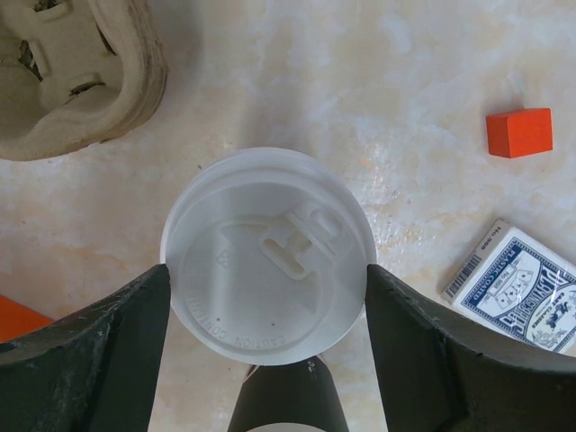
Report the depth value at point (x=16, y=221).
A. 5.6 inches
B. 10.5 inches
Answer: B
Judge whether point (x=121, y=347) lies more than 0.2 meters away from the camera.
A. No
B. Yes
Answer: A
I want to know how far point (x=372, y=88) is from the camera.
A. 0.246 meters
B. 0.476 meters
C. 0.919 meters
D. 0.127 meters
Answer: A
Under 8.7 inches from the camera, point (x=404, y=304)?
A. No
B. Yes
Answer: B
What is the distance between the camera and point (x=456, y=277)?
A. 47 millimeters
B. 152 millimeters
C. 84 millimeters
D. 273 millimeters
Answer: D
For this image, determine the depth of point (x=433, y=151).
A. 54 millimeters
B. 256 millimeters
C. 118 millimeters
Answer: B
